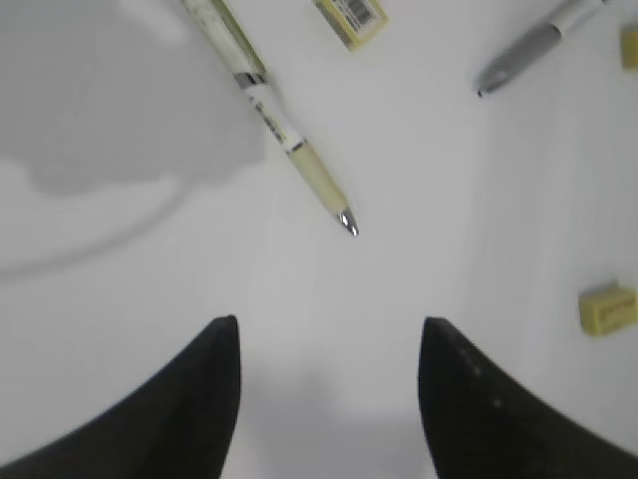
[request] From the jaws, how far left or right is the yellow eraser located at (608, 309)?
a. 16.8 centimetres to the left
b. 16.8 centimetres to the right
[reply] b
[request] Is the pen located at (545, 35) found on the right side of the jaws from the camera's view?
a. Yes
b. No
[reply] a
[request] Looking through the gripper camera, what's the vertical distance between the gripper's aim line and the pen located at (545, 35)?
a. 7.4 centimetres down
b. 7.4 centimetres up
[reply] b
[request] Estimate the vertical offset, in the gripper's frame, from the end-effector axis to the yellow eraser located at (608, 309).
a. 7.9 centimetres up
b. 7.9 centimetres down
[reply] b
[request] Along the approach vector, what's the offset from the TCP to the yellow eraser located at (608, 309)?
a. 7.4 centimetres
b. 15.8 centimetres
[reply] b
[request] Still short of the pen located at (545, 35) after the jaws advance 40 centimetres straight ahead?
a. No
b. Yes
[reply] a
